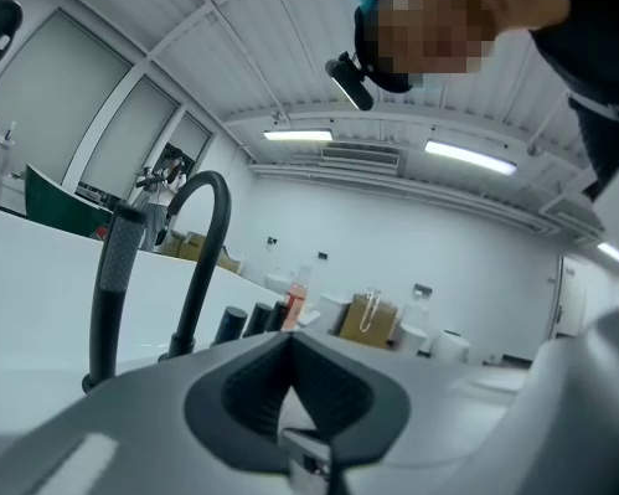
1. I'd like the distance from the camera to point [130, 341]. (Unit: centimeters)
45.6 centimeters.
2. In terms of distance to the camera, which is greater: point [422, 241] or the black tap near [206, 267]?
Point [422, 241].
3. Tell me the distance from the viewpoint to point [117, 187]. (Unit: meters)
1.720 meters.
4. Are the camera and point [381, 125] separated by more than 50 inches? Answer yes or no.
Yes.
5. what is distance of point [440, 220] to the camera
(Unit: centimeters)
277.0 centimeters.
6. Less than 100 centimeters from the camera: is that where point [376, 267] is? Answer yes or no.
No.
